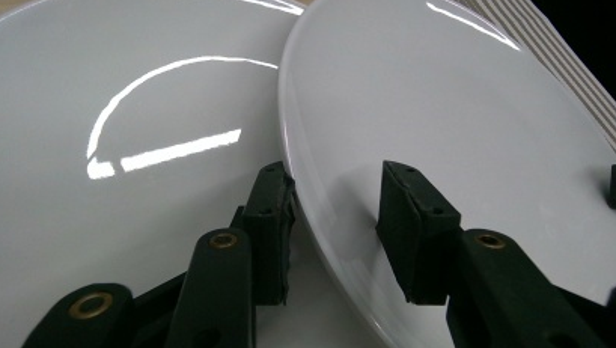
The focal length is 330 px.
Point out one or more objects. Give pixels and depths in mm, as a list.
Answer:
- smaller plate (142, 143): 121 mm

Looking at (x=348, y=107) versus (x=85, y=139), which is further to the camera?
(x=348, y=107)

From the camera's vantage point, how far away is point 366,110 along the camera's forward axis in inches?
5.66

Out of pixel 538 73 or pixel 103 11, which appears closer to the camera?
pixel 103 11

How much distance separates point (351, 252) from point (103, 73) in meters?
0.115

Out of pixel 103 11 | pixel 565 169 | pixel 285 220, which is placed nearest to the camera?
pixel 285 220

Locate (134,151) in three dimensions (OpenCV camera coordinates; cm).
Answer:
(-6.3, -0.8, 11.9)

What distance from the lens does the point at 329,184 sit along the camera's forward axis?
0.105 m

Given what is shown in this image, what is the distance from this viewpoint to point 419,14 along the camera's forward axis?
0.179 metres

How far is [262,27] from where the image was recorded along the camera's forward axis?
17.3 cm

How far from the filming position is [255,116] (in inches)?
5.79

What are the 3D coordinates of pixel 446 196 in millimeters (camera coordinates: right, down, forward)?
(62, 10, 146)

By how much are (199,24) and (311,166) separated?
101mm

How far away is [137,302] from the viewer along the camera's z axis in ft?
0.202

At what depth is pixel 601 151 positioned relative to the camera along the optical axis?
186 millimetres

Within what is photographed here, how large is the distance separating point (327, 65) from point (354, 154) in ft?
0.140

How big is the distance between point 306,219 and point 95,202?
0.230ft

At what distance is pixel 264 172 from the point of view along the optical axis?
0.098 m
